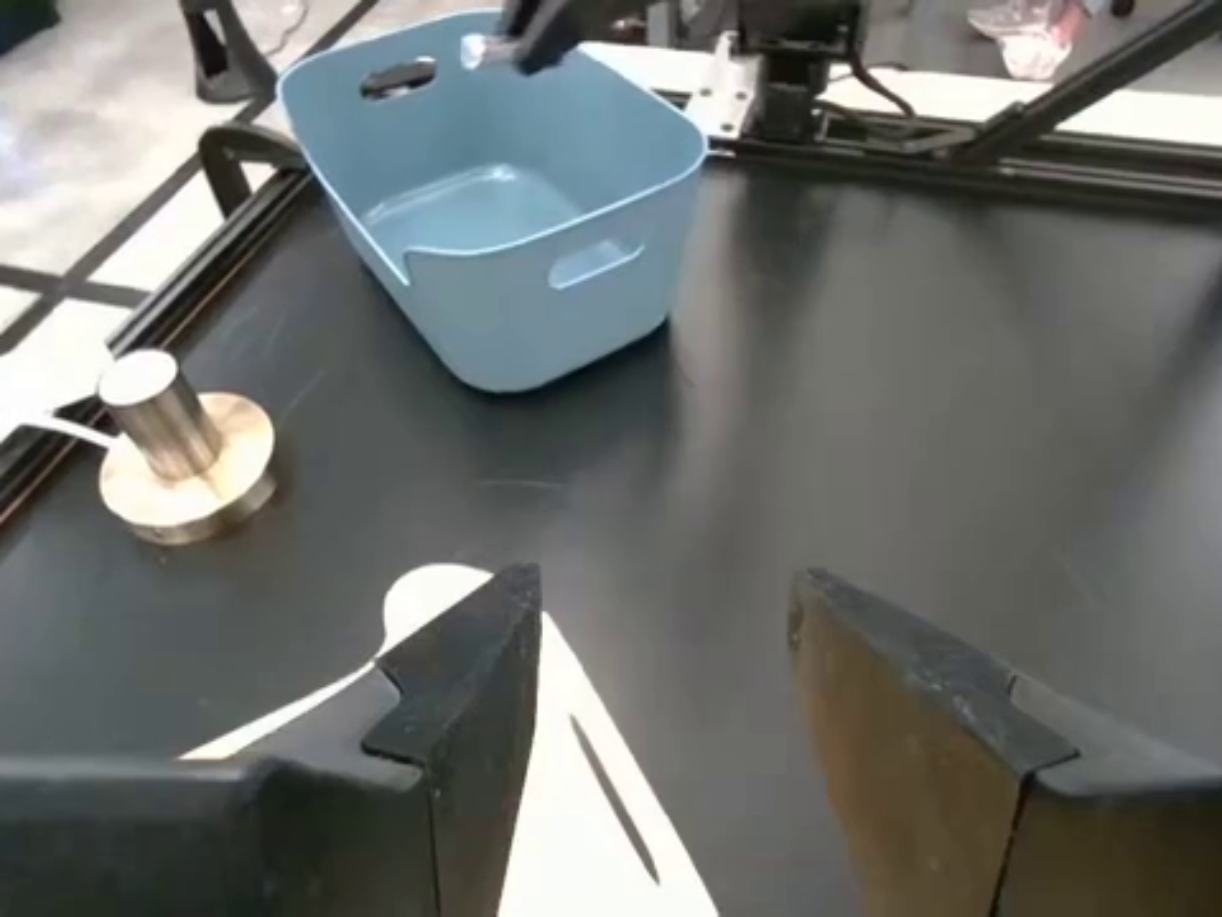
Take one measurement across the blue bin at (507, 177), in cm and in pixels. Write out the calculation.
Real size ≈ 21.4 cm
Opposite edges: (363, 253), (666, 102)
Apparent size = √((666 − 363)² + (253 − 102)²) = 339 px
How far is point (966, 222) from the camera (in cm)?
65.0
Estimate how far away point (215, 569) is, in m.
0.452
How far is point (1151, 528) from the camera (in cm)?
44.9
